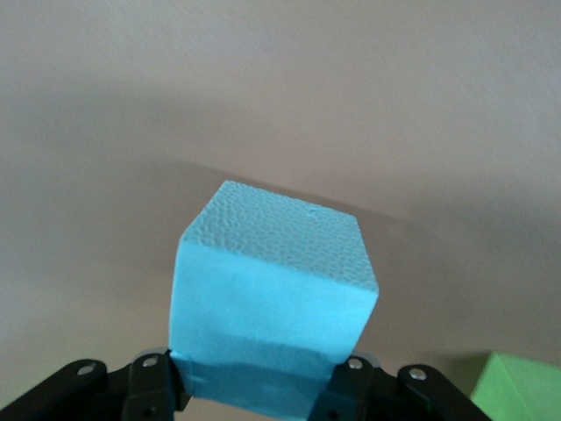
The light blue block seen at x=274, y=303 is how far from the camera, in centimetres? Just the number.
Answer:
9.7
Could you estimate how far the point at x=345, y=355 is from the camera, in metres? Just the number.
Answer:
0.105
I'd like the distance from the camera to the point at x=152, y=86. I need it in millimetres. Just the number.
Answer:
197
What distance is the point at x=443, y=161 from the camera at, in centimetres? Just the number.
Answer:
19.1
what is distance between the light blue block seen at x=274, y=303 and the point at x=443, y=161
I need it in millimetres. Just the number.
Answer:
143
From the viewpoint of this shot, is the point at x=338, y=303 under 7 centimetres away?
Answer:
No.
